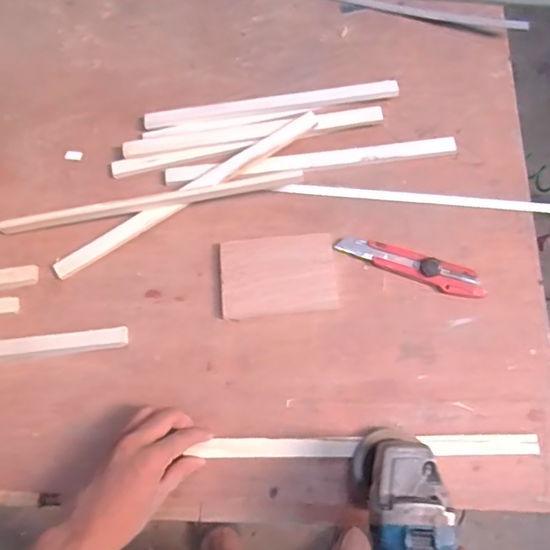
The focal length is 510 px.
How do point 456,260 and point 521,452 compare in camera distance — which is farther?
point 456,260

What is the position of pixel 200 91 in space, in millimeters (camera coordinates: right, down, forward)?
(-97, -240, 665)

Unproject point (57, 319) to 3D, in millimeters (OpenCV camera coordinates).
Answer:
(-245, 50, 573)

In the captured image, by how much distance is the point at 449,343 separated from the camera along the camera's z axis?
54.5 centimetres

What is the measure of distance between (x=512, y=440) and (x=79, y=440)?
44.1 cm

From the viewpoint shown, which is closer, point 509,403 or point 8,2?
point 509,403

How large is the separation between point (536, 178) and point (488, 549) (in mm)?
976

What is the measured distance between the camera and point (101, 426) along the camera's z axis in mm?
532

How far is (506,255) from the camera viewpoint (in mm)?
579

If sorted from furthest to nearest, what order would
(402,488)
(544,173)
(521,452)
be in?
(544,173) → (521,452) → (402,488)

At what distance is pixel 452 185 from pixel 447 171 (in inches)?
0.69

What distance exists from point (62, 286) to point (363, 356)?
34.9cm

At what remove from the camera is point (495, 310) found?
21.69 inches

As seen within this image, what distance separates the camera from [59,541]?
0.408 meters

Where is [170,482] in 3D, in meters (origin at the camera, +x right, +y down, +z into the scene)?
(-0.097, 0.193, 0.473)

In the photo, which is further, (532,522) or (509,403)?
(532,522)

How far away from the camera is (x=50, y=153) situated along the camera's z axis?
642 millimetres

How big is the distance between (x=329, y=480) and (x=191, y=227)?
31.6 centimetres

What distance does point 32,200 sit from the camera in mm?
617

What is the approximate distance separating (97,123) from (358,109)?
1.092ft

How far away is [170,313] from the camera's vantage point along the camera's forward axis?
56.9cm

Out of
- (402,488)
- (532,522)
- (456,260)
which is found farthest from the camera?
(532,522)

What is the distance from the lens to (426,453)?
1.407 feet
